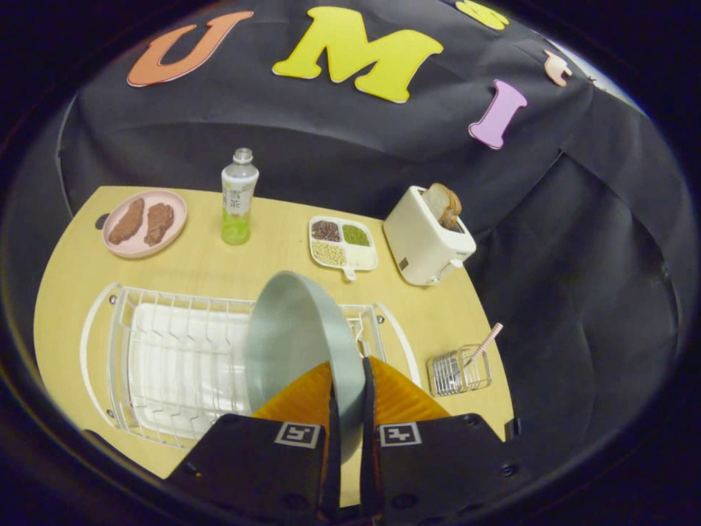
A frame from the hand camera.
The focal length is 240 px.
The wooden table seen at (201, 256) closer than 67 centimetres to the lens?
1) Yes
2) No
Answer:
1)
The surface at (391, 386) closer than 20 centimetres to the lens?
1) Yes
2) No
Answer:
1)
The surface at (424, 137) closer than 100 centimetres to the lens?
1) No
2) Yes
Answer:
2)
The surface at (396, 364) closer than 60 centimetres to the lens?
1) Yes
2) No
Answer:
1)
The surface at (255, 286) closer than 80 centimetres to the lens?
1) No
2) Yes
Answer:
2)
The surface at (374, 106) closer than 100 centimetres to the lens?
1) No
2) Yes
Answer:
2)
